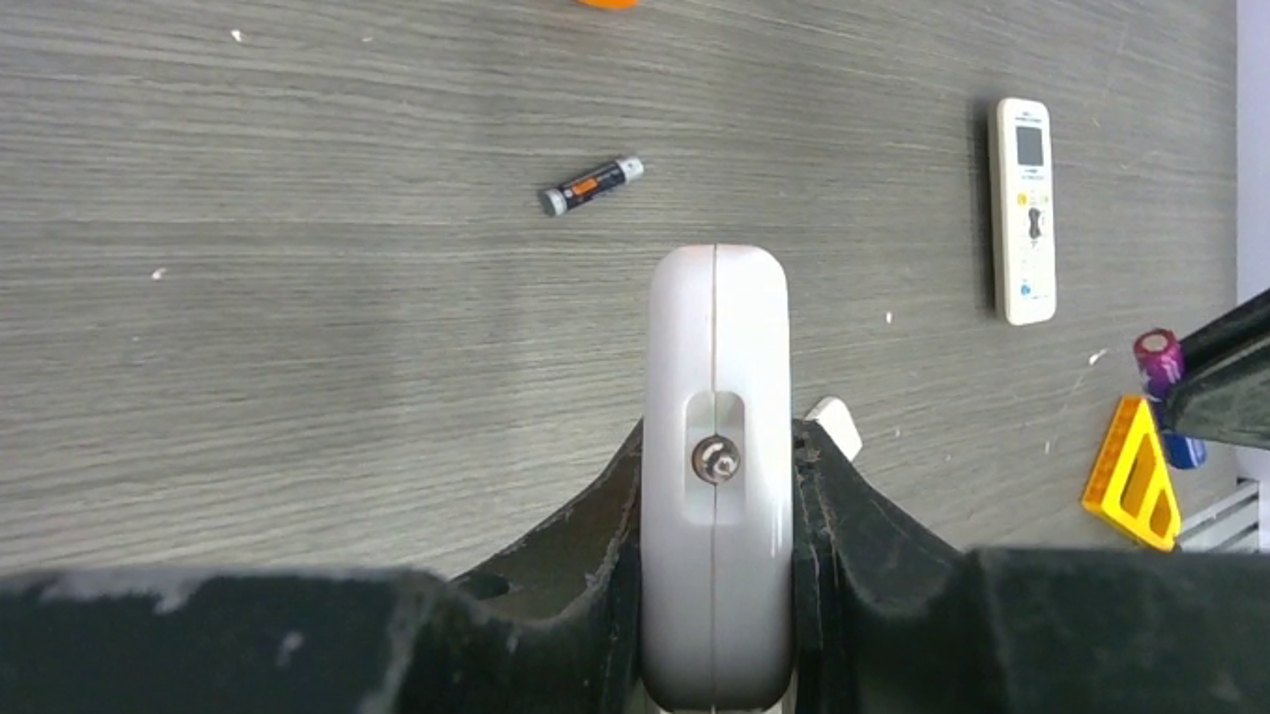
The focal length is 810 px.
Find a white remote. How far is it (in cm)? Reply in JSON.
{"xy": [1022, 139], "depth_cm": 46.9}
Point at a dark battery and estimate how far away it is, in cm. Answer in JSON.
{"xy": [614, 172], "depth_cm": 30.7}
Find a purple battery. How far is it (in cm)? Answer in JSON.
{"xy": [1160, 359], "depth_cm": 20.3}
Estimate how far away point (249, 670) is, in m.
0.031
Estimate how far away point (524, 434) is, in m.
0.294
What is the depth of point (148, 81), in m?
0.220
